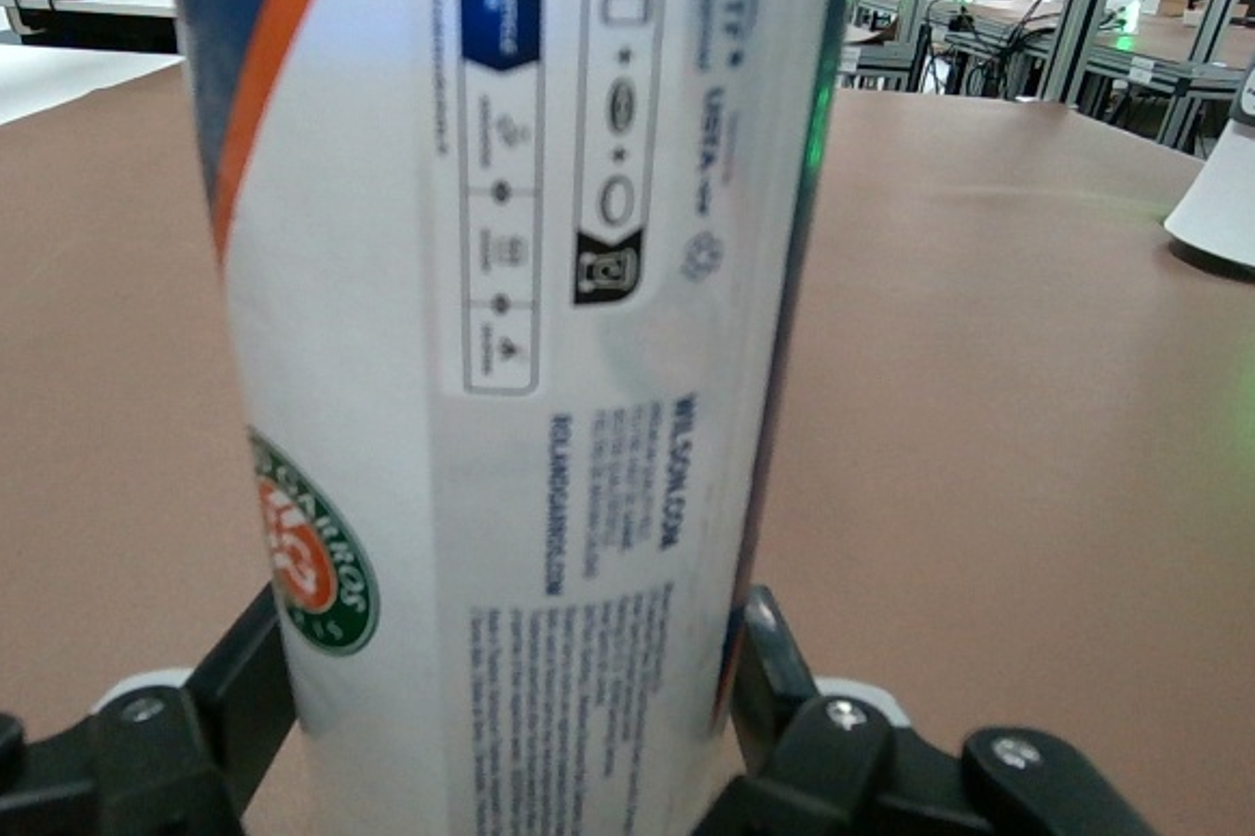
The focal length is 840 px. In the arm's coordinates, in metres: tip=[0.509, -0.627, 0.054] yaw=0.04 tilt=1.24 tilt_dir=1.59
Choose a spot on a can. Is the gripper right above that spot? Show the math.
Can: pixel (514, 48)
Going straight down, the gripper lands at: (514, 830)
Error right in the picture ≈ 0.000 m
Error up in the picture ≈ -0.054 m (as if seen from straight overhead; perspective puts the point's pixel above the landing spot)
Picture right, in the arm's axes = (cos(yaw), sin(yaw)) = (cos(0.04), sin(0.04)) = (0.999, 0.040)
Picture up, in the arm's axes = (-sin(yaw), cos(yaw)) = (-0.040, 0.999)
Move = error right × picture right + error up × picture up = 0.000 × (0.999, 0.040) + (-0.054) × (-0.040, 0.999) = (0.002, -0.054) m
Target = tip + move = (0.509, -0.627) + (0.002, -0.054) = (0.511, -0.681) m
Length of the move = √(0.002² + (-0.054)²) = 0.054 m
Lined up (within 0.02 m)? 0.054 ≥ 0.02, so no
